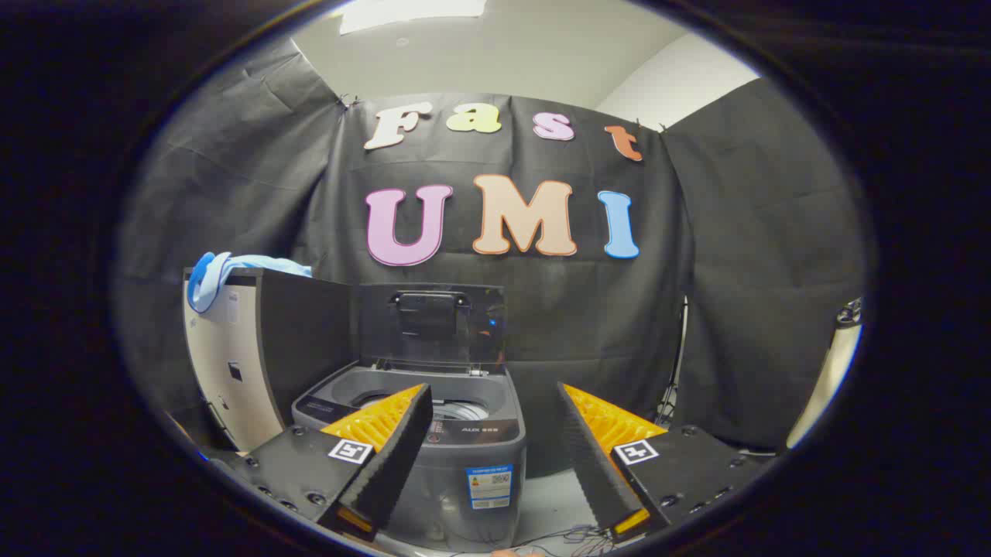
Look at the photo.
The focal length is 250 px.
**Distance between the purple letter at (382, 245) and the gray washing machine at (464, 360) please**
My estimate is 49.3 cm.

